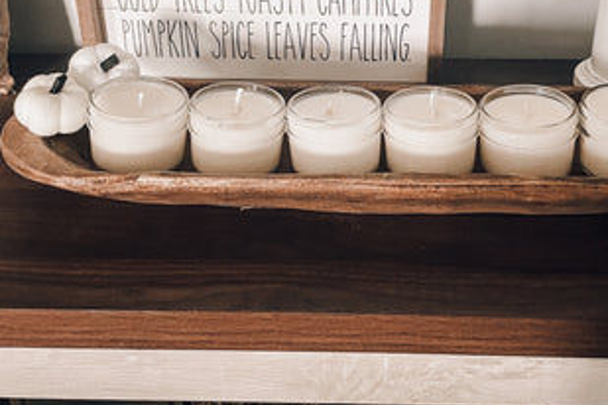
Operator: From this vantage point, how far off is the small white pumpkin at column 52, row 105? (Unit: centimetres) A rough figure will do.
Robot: 75 centimeters
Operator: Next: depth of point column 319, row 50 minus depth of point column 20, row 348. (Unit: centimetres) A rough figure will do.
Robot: 22 centimeters
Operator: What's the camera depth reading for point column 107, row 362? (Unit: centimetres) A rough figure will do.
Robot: 69 centimeters
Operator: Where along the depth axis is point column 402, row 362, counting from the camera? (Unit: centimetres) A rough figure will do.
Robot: 69 centimeters
